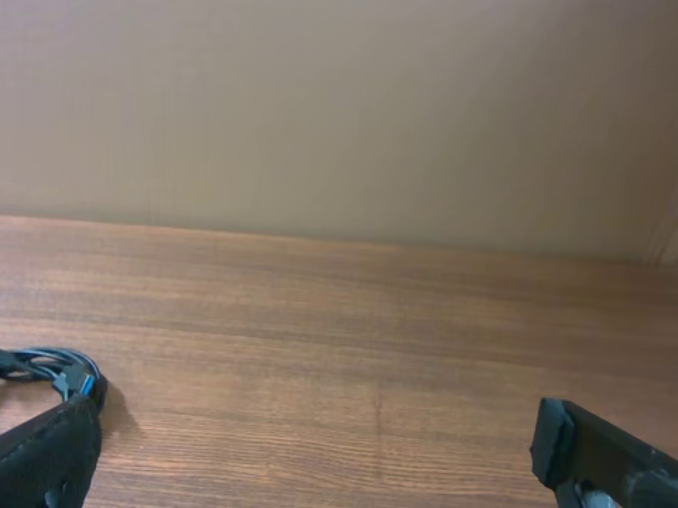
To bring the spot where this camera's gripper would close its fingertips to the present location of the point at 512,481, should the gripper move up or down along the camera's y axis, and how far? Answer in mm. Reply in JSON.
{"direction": "down", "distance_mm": 118}

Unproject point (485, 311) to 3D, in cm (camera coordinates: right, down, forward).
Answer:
(15.8, 6.2, 50.3)

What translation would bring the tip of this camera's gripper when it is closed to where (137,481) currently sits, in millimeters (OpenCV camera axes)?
(-122, 107, 184)

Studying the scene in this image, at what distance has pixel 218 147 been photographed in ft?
1.931

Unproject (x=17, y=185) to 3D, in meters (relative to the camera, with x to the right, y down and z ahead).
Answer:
(-0.435, -0.093, 0.601)

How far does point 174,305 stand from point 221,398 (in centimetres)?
14.2

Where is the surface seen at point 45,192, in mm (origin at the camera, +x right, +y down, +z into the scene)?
(-399, -84, 606)

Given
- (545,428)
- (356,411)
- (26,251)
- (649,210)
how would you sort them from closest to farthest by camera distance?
(545,428)
(356,411)
(26,251)
(649,210)

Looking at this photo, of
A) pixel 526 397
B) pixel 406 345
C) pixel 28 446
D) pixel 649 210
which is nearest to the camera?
pixel 28 446

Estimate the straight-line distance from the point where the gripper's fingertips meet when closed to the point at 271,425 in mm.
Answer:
255

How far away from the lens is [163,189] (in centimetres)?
61.1

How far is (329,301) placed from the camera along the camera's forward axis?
1.606 feet

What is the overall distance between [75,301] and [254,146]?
0.281 meters

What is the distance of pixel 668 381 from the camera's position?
42.2 cm

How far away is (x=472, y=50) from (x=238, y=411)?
477mm

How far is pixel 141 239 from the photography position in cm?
58.0

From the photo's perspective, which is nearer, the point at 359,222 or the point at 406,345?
the point at 406,345

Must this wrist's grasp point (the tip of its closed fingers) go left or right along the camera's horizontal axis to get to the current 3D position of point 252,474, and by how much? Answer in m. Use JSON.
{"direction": "left", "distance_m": 0.053}

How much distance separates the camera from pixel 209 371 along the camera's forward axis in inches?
14.69

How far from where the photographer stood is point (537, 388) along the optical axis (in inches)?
15.54

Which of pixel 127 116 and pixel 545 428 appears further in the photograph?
pixel 127 116

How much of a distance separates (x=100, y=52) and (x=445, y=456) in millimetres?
566

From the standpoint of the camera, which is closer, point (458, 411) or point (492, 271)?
point (458, 411)

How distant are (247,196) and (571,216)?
0.448m

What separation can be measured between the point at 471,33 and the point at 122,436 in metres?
0.541

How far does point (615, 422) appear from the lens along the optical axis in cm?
36.8

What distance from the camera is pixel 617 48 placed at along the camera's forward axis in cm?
55.2
